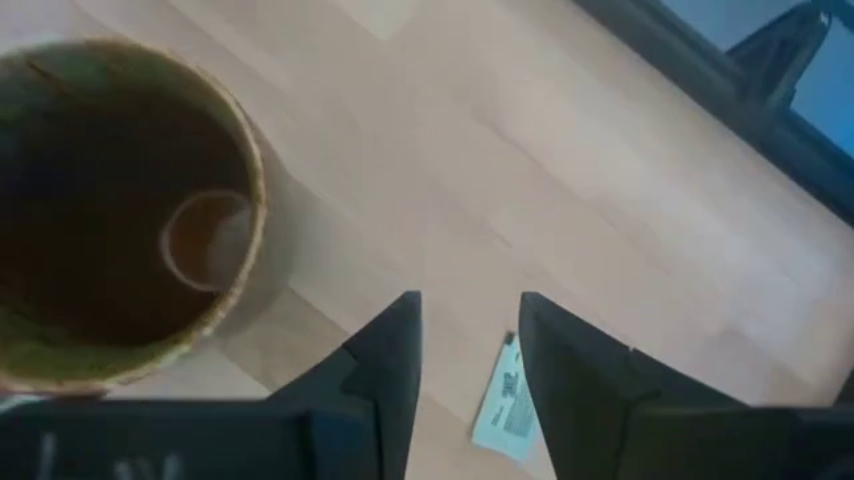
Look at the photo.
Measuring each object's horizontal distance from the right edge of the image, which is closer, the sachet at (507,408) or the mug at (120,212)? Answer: the sachet
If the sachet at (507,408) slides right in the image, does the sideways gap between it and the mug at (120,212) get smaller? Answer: no
